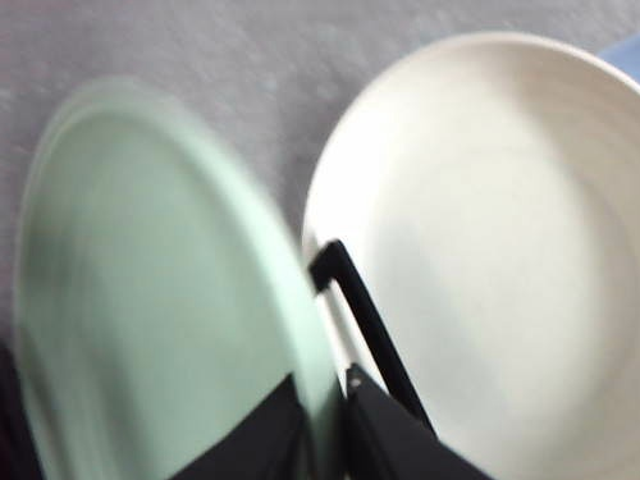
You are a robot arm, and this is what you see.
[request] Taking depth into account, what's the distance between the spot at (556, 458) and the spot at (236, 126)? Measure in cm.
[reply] ~27.2 cm
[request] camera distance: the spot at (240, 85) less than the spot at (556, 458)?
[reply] no
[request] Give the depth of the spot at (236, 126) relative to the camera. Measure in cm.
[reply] ~38.7 cm
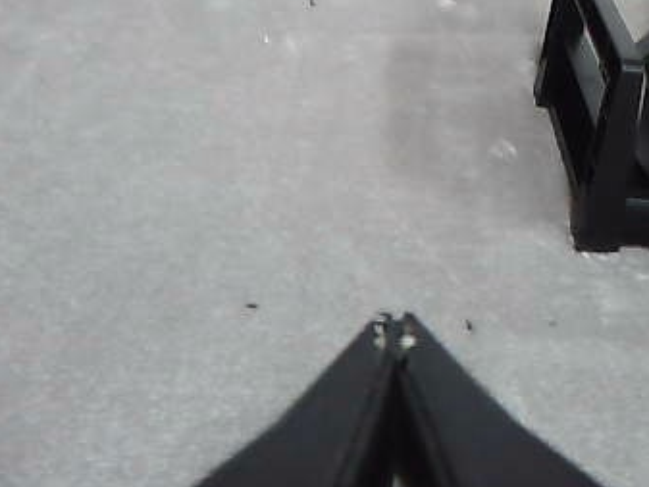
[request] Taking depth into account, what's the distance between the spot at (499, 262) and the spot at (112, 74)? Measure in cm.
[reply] ~20.6 cm
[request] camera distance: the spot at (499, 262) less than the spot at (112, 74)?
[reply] yes
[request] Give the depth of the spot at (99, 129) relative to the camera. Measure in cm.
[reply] ~37.4 cm
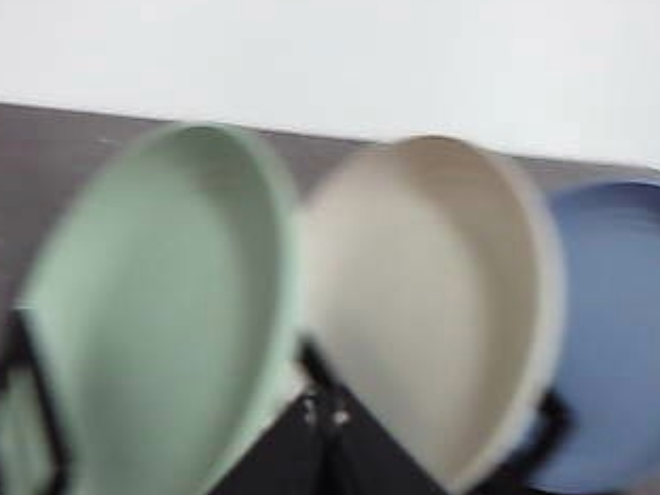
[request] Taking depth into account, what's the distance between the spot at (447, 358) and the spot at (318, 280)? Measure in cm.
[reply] ~10.3 cm
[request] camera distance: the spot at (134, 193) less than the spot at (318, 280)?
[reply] yes
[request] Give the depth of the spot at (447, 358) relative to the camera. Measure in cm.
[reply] ~48.1 cm
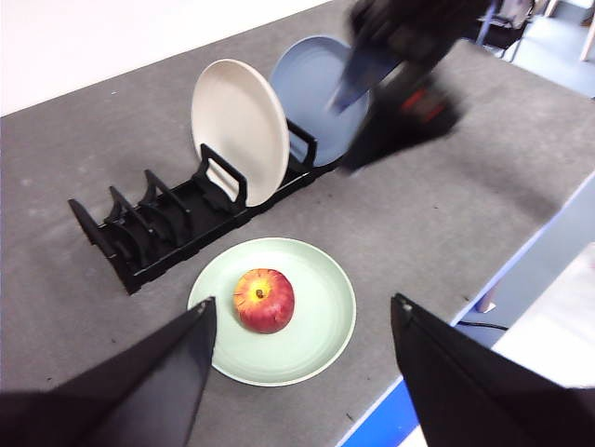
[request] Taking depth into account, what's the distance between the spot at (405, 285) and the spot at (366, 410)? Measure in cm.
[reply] ~17.4 cm
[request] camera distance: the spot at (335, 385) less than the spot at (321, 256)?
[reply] yes
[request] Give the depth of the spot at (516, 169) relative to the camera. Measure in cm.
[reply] ~72.6 cm
